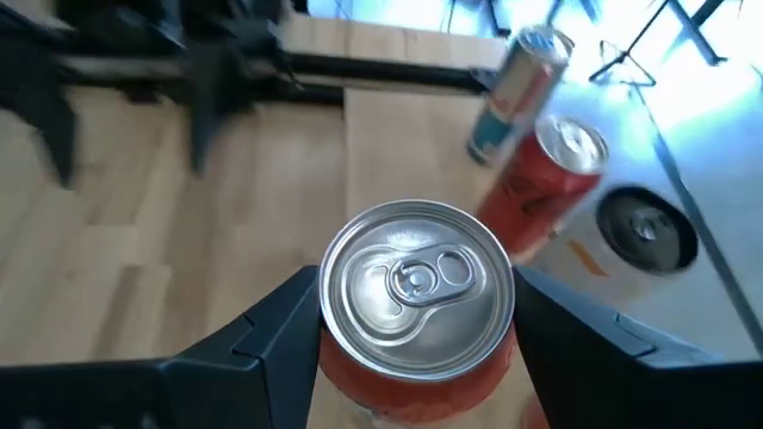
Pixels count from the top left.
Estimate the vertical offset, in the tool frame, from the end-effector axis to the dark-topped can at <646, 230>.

Go 2.2 centimeters down.

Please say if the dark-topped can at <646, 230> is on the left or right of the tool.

Hmm, right.

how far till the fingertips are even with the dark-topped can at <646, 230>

8.8 centimeters forward.

